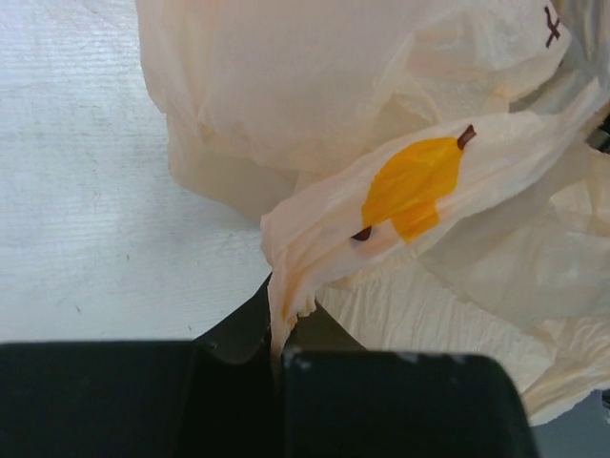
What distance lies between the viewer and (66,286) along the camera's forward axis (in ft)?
0.772

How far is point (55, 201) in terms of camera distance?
0.219 meters

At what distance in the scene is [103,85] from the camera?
207mm

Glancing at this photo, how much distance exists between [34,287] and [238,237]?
0.425 ft

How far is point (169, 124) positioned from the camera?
0.220 meters

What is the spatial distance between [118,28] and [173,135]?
0.204 feet

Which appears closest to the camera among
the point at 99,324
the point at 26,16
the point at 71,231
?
the point at 26,16

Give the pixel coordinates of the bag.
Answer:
[287,95]

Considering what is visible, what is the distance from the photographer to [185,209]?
24.0cm

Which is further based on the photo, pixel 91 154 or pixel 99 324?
pixel 99 324

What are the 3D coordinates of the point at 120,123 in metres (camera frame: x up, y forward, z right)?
(0.064, 0.215, -0.106)

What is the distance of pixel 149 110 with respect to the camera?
21.7 cm

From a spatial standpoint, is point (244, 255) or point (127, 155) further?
point (244, 255)

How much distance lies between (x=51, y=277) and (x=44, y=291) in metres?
0.011

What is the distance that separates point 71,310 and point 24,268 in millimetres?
38

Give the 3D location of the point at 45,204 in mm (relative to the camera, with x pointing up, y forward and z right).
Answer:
(17, 218, -152)

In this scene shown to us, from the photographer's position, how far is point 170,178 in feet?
0.759

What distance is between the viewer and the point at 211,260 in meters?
0.254
